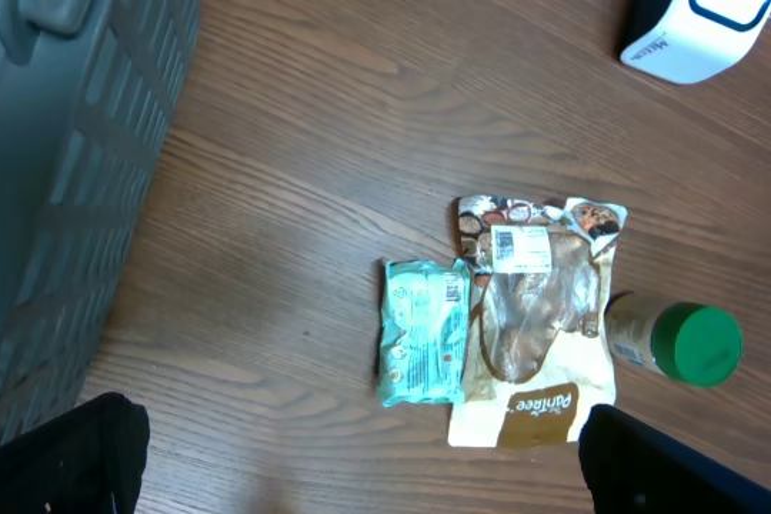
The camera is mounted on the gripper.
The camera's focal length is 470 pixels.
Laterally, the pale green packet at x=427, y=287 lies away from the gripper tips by 5.4 cm to the right.
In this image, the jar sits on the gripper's right.
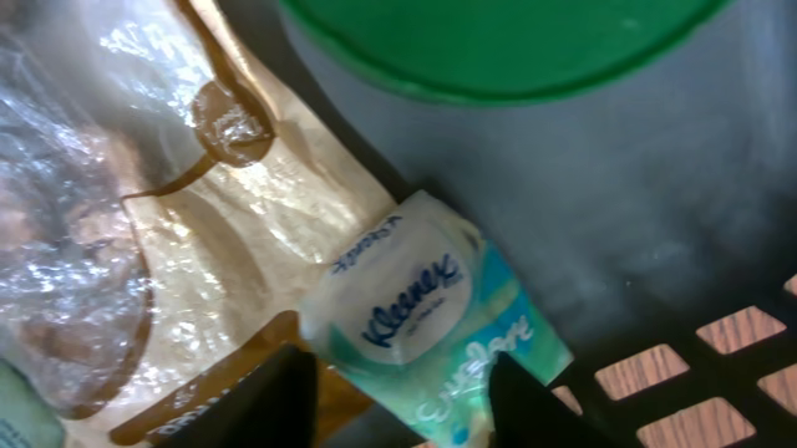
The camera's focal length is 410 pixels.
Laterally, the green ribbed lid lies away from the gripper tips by 2.4 cm to the right.
